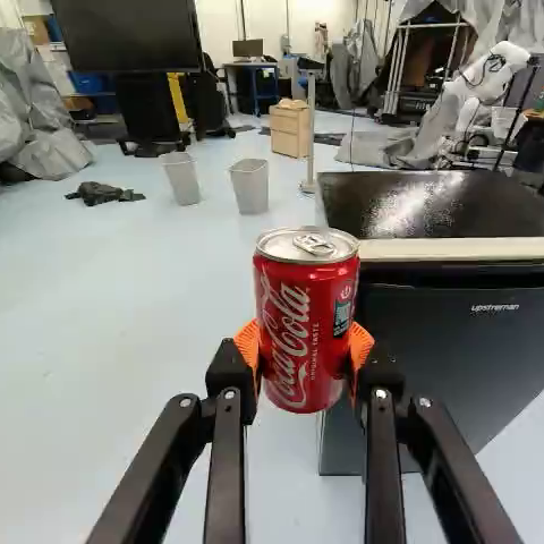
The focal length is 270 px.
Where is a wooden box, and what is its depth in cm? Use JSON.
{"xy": [288, 124], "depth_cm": 340.8}
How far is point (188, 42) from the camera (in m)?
2.926
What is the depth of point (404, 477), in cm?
84.8
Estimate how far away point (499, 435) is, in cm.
95.7
